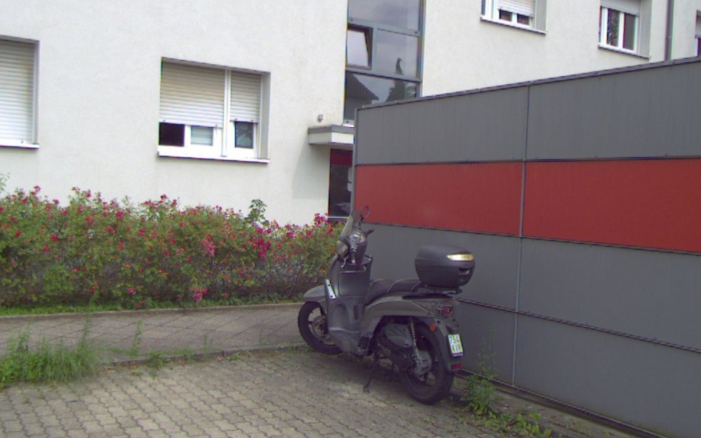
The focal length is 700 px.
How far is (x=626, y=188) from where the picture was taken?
4602 millimetres

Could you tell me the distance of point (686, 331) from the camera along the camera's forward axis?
13.9ft

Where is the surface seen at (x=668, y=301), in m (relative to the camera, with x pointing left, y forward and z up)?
(-1.89, 4.32, -0.47)

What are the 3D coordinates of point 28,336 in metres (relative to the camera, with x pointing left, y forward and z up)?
(3.08, 6.56, -1.07)

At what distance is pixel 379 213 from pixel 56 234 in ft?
13.5

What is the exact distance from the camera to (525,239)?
5.30 m

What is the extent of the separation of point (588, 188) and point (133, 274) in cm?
544

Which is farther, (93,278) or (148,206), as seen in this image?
(148,206)

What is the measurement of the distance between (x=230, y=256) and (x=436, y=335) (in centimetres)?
425

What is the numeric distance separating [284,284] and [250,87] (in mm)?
3112

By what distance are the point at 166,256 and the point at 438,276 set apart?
418 cm

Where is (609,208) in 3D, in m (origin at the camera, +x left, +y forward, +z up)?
(-1.68, 4.68, 0.06)

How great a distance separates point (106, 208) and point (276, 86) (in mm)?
3719

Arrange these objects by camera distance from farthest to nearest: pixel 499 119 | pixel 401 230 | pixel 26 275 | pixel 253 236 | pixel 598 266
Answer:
pixel 253 236 → pixel 26 275 → pixel 401 230 → pixel 499 119 → pixel 598 266

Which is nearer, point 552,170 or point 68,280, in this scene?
point 552,170

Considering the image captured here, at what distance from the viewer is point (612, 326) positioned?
15.2ft

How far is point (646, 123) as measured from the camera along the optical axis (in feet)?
14.7

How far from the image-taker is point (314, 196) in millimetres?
11420

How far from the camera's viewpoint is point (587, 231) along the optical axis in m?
4.82

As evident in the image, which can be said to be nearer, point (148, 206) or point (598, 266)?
point (598, 266)

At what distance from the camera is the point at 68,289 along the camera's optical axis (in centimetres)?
822

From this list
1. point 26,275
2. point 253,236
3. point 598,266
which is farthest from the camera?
point 253,236

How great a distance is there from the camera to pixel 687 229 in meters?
4.27
